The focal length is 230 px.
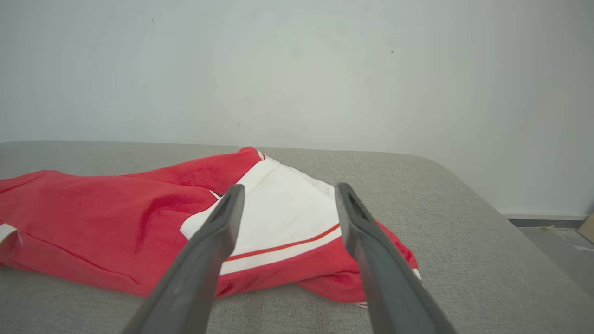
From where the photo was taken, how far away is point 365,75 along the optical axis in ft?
1.829

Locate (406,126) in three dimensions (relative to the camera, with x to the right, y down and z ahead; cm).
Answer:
(29.8, -16.1, 61.8)

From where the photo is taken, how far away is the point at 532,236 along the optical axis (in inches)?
30.41

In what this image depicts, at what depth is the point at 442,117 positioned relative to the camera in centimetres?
60.5

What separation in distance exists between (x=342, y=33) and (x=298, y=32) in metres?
0.100

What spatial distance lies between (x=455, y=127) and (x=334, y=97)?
1.149 ft

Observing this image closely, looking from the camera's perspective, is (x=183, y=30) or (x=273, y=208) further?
(x=183, y=30)

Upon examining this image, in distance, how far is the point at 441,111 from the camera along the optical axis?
0.598 m

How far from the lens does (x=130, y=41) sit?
0.520 m

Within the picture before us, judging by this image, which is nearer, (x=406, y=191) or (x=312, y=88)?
(x=406, y=191)

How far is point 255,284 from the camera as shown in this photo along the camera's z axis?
0.613 ft

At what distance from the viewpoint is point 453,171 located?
684 mm

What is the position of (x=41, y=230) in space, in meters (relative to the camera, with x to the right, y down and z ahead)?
(-0.219, 0.039, 0.184)

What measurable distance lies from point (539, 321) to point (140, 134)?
0.840 meters

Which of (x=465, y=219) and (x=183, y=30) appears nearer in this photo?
(x=465, y=219)

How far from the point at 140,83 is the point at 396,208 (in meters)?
0.657

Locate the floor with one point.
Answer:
[557,237]

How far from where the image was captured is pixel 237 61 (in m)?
0.542
